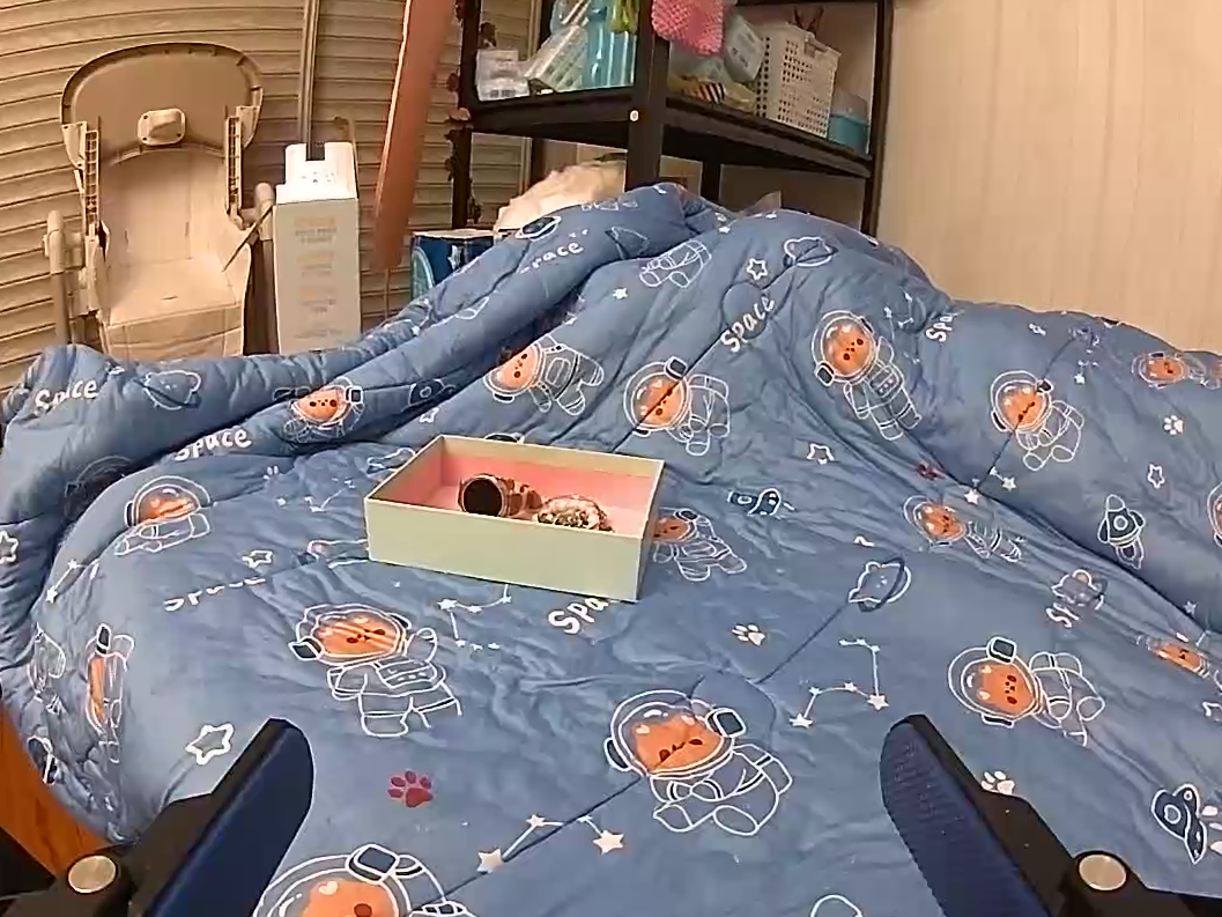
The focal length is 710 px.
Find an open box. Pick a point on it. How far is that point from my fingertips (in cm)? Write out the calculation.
Where the fingertips would meet: pixel (598, 713), depth ≈ 12.9 cm
Open box: pixel (512, 529), depth ≈ 47.1 cm
Ahead = object depth − fingertip depth = 47.1 − 12.9 = 34.2 cm
Right of the fingertips ≈ -5.4 cm
Down from the fingertips ≈ -2.9 cm
Total distance = √(ahead² + right² + down²) = √(34.2² + (-5.4)² + (-2.9)²) = 34.7 cm
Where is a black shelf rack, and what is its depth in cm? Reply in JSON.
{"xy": [705, 118], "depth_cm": 97.6}
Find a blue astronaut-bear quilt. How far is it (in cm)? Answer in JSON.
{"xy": [827, 651], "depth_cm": 43.9}
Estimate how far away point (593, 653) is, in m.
0.42
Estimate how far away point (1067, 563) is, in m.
0.54
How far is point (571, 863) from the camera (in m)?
0.28
